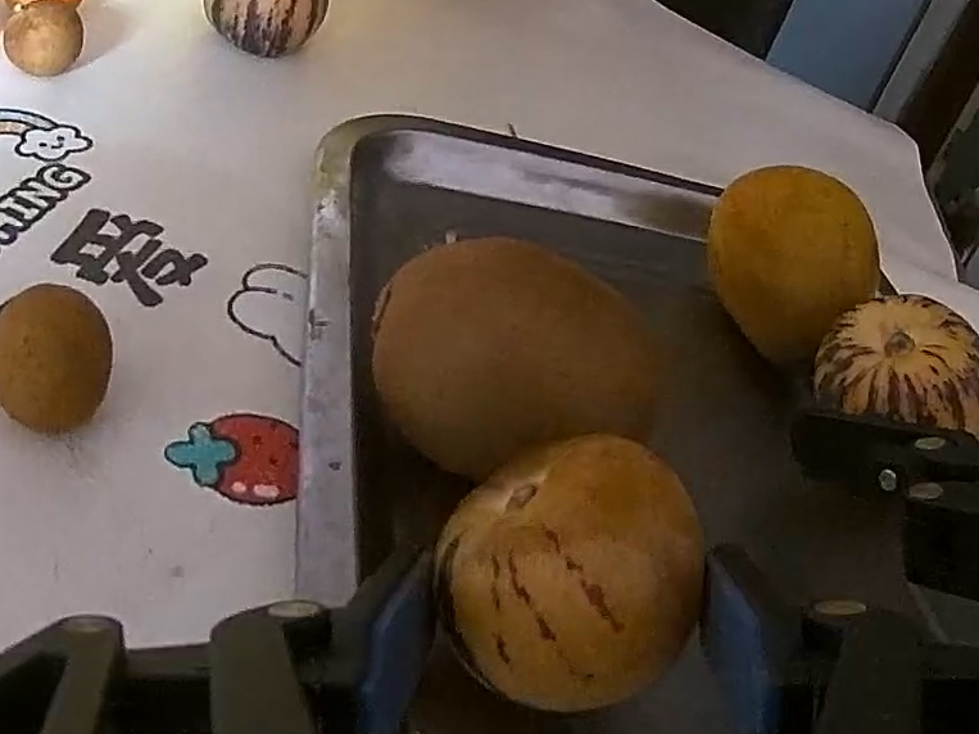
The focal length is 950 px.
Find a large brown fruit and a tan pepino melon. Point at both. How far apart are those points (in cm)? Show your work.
Large brown fruit: pixel (504, 347), depth ≈ 18.4 cm
Tan pepino melon: pixel (911, 358), depth ≈ 22.5 cm
Gap across the image ≈ 9.7 cm
Depth gap = 22.5 - 18.4 = 4.1 cm
Distance = sqrt(gap across the image^2 + depth gap^2) = sqrt(9.7^2 + 4.1^2) = 10.5 cm
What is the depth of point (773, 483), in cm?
24.0
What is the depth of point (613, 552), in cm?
13.7
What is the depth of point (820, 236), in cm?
26.6
